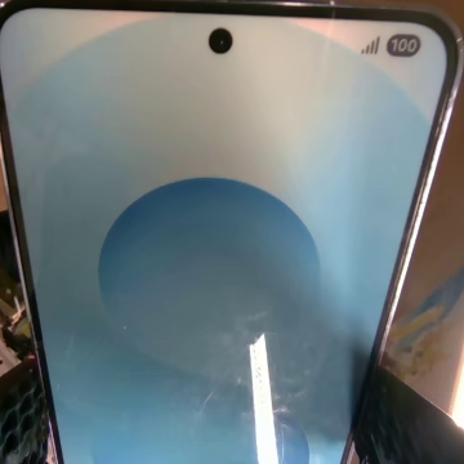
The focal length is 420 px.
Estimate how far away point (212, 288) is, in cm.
8.2
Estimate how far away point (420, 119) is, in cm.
6.6
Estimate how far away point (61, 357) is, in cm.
8.9
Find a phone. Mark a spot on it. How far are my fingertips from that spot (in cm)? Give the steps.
Where the fingertips would meet: pixel (201, 381), depth ≈ 9.5 cm
Phone: pixel (223, 128), depth ≈ 6.9 cm
Forward = object depth - fingertip depth = 6.9 - 9.5 = -2.6 cm
Right of the fingertips ≈ 0.4 cm
Down from the fingertips ≈ -5.1 cm
Distance = sqrt(forward^2 + right^2 + down^2) = sqrt((-2.6)^2 + 0.4^2 + (-5.1)^2) = 5.7 cm
